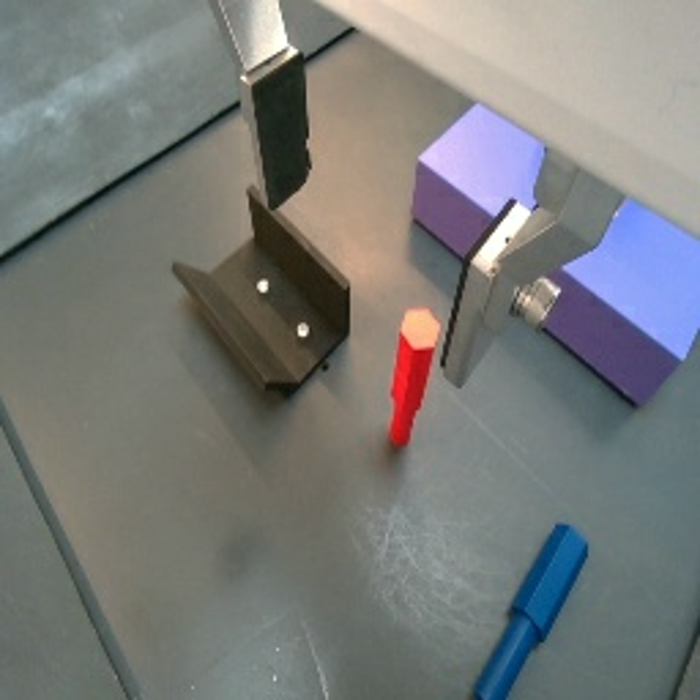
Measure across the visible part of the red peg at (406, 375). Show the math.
Real size ≈ 2.0 cm
Opposite edges: (393, 373), (425, 380)
Apparent size = √((425 − 393)² + (380 − 373)²) = 33 px
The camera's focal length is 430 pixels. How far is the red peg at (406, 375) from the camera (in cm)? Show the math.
Distance from the camera = focal length × real size ÷ apparent size = 430 × 2.0 ÷ 33 = 26.1 cm
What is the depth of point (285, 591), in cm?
27.2
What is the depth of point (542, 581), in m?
0.257
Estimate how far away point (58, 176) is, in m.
0.407
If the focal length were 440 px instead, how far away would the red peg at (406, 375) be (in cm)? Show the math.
Distance from the camera = focal length × real size ÷ apparent size = 440 × 2.0 ÷ 33 = 26.7 cm
